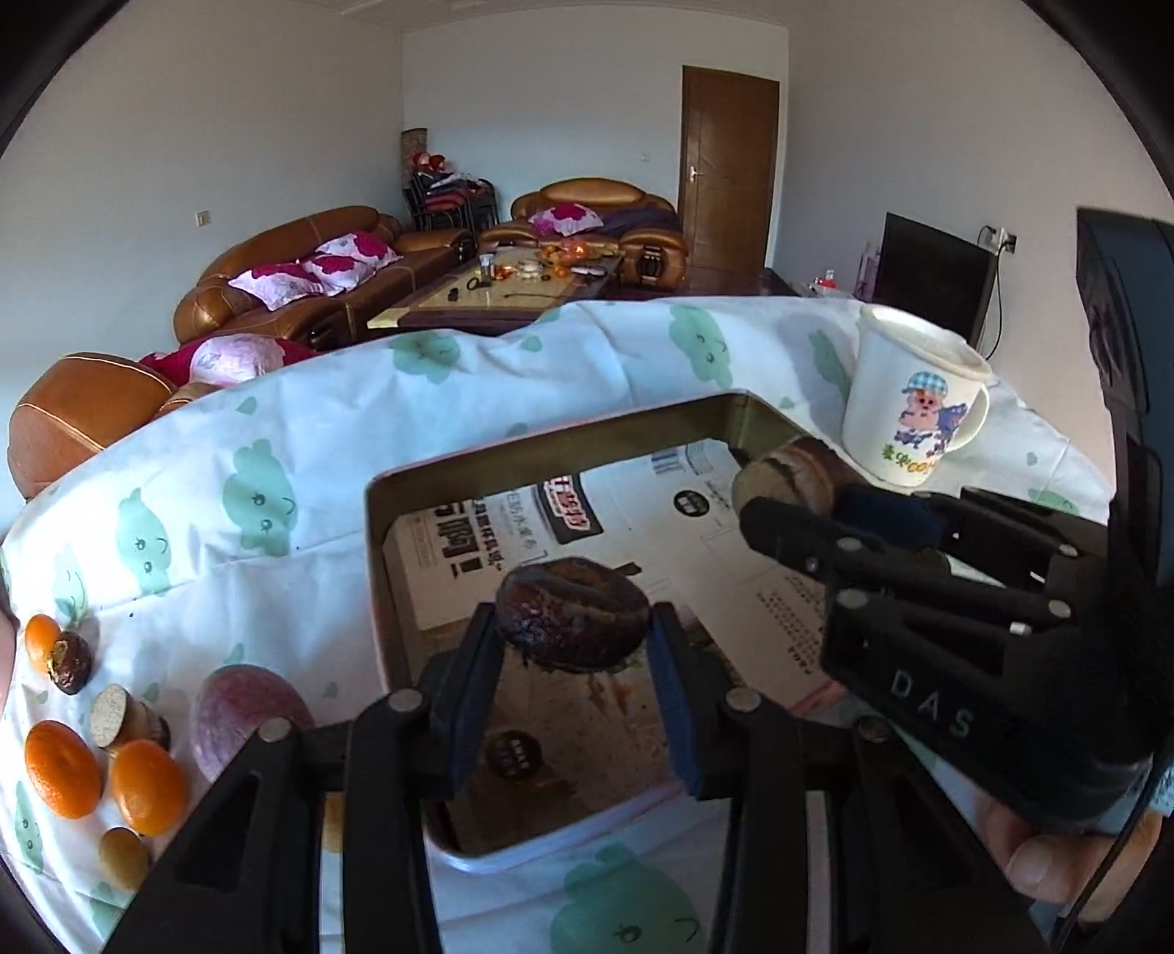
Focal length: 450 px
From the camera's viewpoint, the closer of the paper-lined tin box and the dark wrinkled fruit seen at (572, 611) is the dark wrinkled fruit.
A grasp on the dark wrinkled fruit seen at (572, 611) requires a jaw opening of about 3.5 centimeters.
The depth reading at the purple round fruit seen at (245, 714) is 9.7 centimeters.
